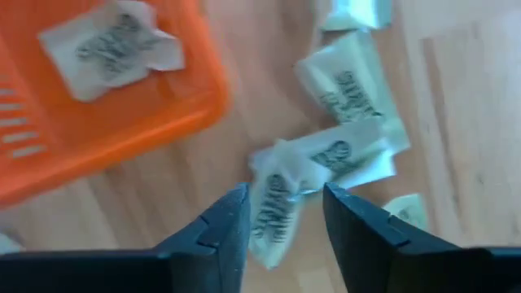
In a horizontally flipped, selfie-style version of this photo, is the orange tray located at x=67, y=137 on the left or right?
A: left
B: right
B
Looking at a transparency of this image from its reverse side, is the packet located at x=109, y=45 to the right or left?
A: right
B: left
A
Could the gripper sweep through the whole left half of the photo and hit the part of the orange tray located at x=67, y=137?
A: no
B: yes
B
